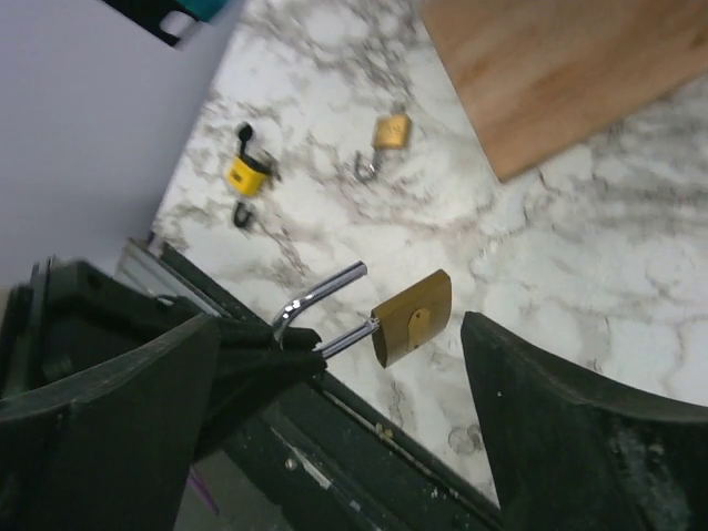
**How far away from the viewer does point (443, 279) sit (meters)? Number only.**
0.26

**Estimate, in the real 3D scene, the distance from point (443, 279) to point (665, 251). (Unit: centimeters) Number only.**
16

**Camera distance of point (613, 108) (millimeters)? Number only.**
316

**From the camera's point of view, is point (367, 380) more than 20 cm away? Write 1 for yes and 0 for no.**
1

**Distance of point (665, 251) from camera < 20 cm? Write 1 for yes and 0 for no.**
0

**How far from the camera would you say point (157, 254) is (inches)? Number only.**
27

